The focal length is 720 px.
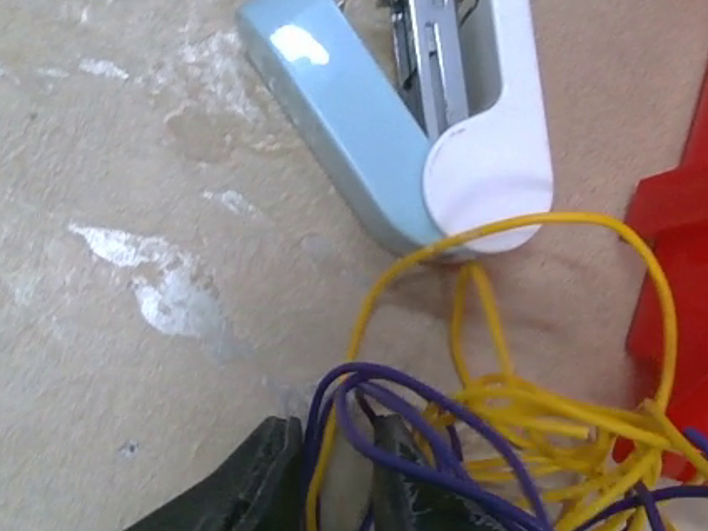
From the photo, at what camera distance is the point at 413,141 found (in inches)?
5.34

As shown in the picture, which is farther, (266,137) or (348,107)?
(266,137)

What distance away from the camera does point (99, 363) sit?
0.15m

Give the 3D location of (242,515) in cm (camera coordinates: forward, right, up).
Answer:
(9.0, -1.4, -3.2)

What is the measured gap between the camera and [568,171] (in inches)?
6.61

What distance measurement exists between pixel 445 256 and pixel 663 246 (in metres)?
0.05

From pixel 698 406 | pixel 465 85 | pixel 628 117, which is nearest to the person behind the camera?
pixel 698 406

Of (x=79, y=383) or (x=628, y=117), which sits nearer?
(x=79, y=383)

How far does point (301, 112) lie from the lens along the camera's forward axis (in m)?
0.14

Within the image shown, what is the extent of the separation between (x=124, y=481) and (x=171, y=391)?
21mm

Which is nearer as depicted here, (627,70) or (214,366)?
(214,366)

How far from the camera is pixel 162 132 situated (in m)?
0.15

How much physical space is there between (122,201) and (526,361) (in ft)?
0.31

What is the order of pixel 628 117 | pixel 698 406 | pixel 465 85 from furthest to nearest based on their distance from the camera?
pixel 628 117 > pixel 465 85 > pixel 698 406

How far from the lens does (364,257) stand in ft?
0.52

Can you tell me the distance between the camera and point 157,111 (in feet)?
0.50

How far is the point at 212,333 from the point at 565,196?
3.39 inches

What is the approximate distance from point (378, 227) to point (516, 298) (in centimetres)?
4.0

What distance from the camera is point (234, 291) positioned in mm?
152

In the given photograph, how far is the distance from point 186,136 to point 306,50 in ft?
0.11

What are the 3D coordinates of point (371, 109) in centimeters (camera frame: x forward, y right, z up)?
(13.6, 0.3, 2.9)

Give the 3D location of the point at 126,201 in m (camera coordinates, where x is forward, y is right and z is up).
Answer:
(0.150, -0.047, 0.013)

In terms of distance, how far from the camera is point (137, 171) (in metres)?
0.15
